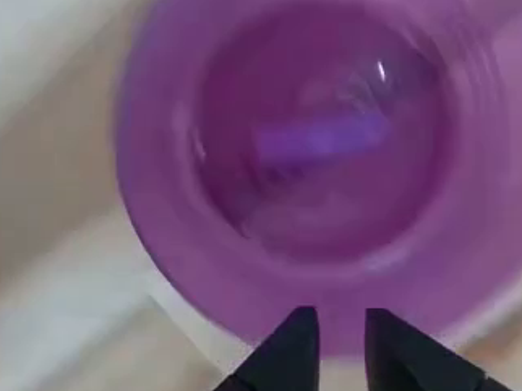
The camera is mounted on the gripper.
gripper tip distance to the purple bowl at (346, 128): 9.2 cm.
